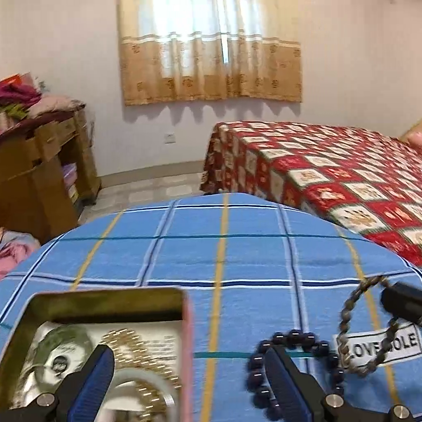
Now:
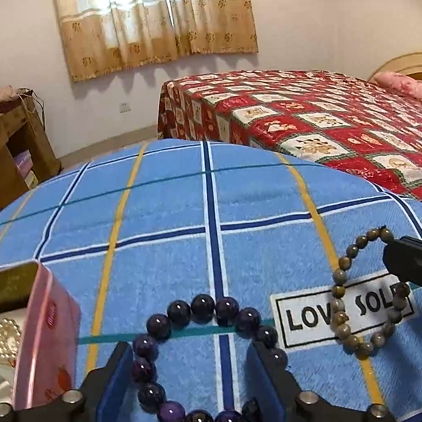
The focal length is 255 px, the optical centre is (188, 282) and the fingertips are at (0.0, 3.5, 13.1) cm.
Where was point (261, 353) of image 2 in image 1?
[329, 371]
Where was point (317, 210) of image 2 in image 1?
[365, 278]
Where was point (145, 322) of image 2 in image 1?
[256, 345]
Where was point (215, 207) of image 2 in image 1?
[296, 267]
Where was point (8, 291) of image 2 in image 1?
[118, 305]
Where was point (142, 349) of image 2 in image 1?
[256, 363]
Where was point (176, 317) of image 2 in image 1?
[277, 343]
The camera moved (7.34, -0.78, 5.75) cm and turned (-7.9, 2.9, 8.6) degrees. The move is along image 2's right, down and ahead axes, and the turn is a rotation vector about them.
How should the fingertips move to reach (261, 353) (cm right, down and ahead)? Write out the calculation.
Match in image 1: (329, 371)
Lens distortion: too large to triangulate
Depth ≈ 10.5 cm
Right of the camera ≈ 3.2 cm
Down from the camera ≈ 3.1 cm
From the fingertips = (right, down, depth) − fingertips = (3.2, 3.1, 10.5) − (0.0, 3.5, 13.1) = (3.2, -0.4, -2.6) cm
Between the fingers? maybe
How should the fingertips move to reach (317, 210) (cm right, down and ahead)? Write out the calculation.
Match in image 1: (365, 278)
Lens distortion: too large to triangulate
Depth ≈ 17.0 cm
Right of the camera ≈ 9.8 cm
Down from the camera ≈ -5.5 cm
From the fingertips = (right, down, depth) − fingertips = (9.8, -5.5, 17.0) − (0.0, 3.5, 13.1) = (9.8, -9.0, 3.9) cm
Between the fingers? no
